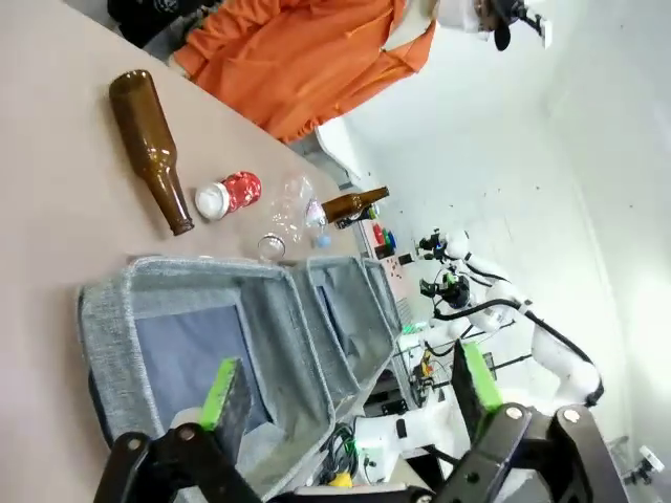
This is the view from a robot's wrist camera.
Of the spot at (554, 210) and the spot at (294, 304), the one nearer the lens is the spot at (294, 304).
The distance separating the spot at (611, 189) and the spot at (482, 87) is roughly 1.37 metres.
The camera is separated from the spot at (240, 190) by 0.52 metres.
The distance from the camera to the spot at (382, 140) is 3.63 metres.
From the lens, the spot at (369, 305) is about 0.80 metres away.
The spot at (611, 189) appears at a camera distance of 2.46 metres.
The camera is separated from the spot at (482, 87) by 2.83 metres.
